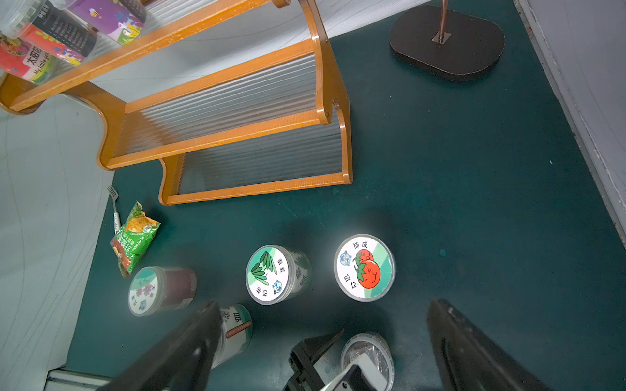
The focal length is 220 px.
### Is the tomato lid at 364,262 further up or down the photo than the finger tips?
up

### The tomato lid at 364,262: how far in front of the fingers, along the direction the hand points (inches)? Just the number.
6.7

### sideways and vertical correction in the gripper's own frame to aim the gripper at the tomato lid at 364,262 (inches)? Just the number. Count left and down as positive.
(-2.3, 5.3)

